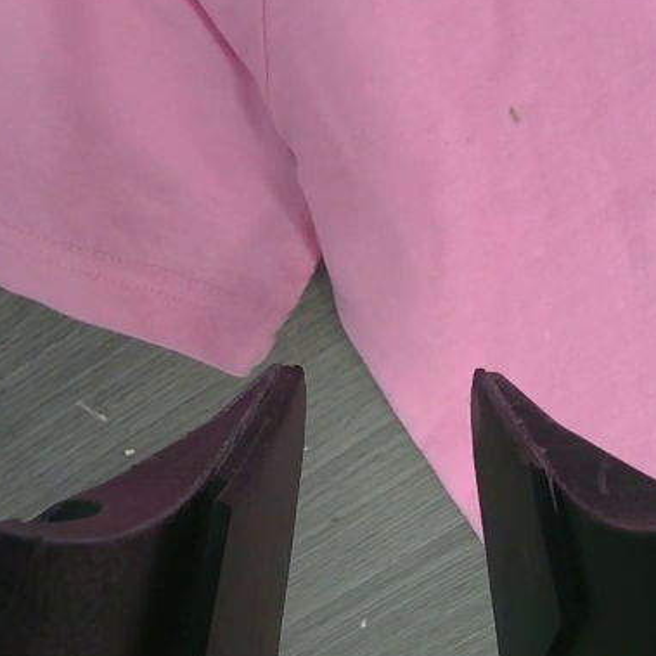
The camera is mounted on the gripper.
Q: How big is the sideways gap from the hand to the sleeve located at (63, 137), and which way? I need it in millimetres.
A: Close to 91 mm to the left.
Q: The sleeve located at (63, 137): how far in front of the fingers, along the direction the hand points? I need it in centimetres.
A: Approximately 7.6 cm.
